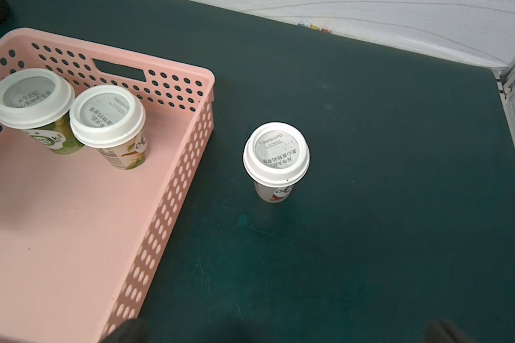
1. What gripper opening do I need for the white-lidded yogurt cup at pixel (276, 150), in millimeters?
The real width of the white-lidded yogurt cup at pixel (276, 150) is roughly 70 mm.
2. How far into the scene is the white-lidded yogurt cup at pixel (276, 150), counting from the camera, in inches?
The white-lidded yogurt cup at pixel (276, 150) is at a depth of 12.7 in.
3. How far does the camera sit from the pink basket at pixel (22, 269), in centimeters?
The estimated depth of the pink basket at pixel (22, 269) from the camera is 29.8 cm.
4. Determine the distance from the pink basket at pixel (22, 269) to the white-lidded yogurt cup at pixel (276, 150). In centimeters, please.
Straight-line distance, the pink basket at pixel (22, 269) to the white-lidded yogurt cup at pixel (276, 150): 29.0 cm.
